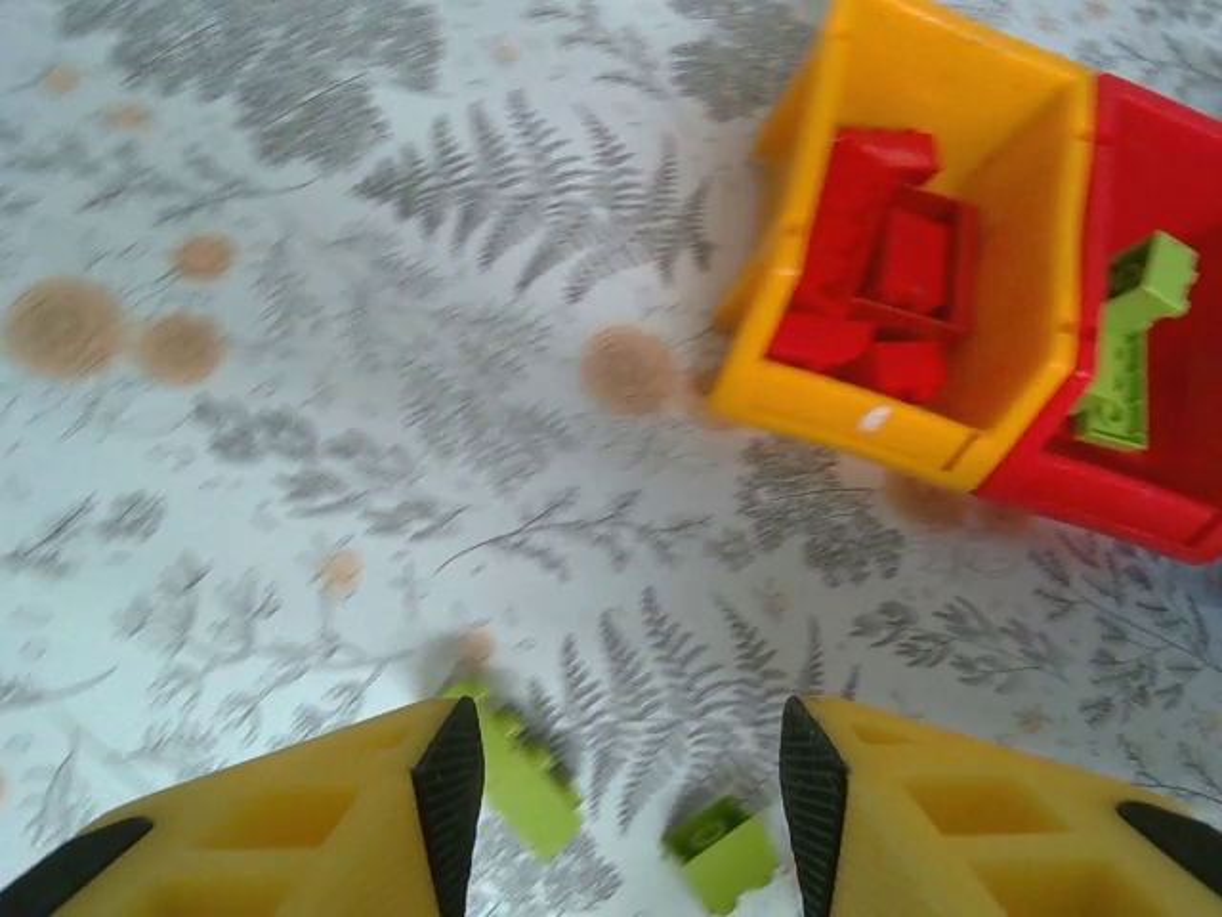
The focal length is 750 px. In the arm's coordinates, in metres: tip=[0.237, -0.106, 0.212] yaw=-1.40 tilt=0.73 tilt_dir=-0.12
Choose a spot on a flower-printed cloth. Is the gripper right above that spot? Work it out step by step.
Flower-printed cloth: at (367, 272)
Going straight down, the gripper lands at: (499, 673)
Offset right in the picture: about -0.058 m
Offset up in the picture: about 0.160 m
Picture right, in the arm's axes = (cos(yaw), sin(yaw)) = (cos(-1.40), sin(-1.40)) = (0.170, -0.985)
Picture up, in the arm's axes = (-sin(yaw), cos(yaw)) = (0.985, 0.170)
Move = offset right * picture right + offset up * picture up = -0.058 * (0.170, -0.985) + 0.160 * (0.985, 0.170) = (0.148, 0.084) m
Goal = tip + move = (0.237, -0.106) + (0.148, 0.084) = (0.385, -0.022) m
Distance to move = sqrt(0.148^2 + 0.084^2) = 0.170 m
Lined up (within 0.02 m)? 0.170 >= 0.02, so no
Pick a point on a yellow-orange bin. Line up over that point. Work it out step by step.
Yellow-orange bin: at (1007, 106)
Going straight down, the gripper lands at: (499, 673)
Offset right in the picture: about 0.210 m
Offset up in the picture: about 0.236 m
Picture right, in the arm's axes = (cos(yaw), sin(yaw)) = (cos(-1.40), sin(-1.40)) = (0.170, -0.985)
Picture up, in the arm's axes = (-sin(yaw), cos(yaw)) = (0.985, 0.170)
Move = offset right * picture right + offset up * picture up = 0.210 * (0.170, -0.985) + 0.236 * (0.985, 0.170) = (0.268, -0.167) m
Goal = tip + move = (0.237, -0.106) + (0.268, -0.167) = (0.505, -0.273) m
Distance to move = sqrt(0.268^2 + (-0.167)^2) = 0.316 m
Lined up before moving (within 0.02 m)? 0.316 >= 0.02, so no
